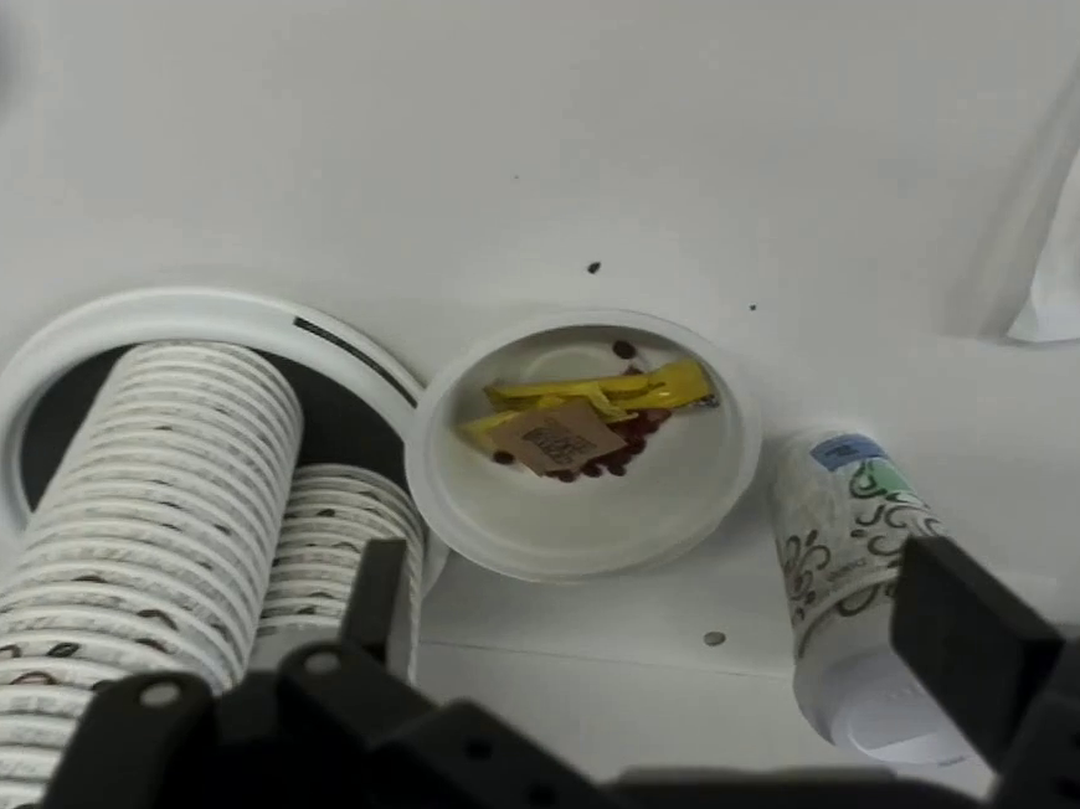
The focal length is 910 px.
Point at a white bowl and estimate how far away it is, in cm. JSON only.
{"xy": [555, 531], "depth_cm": 46.4}
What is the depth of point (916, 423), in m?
0.452
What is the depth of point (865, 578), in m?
0.361
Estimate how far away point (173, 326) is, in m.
0.378
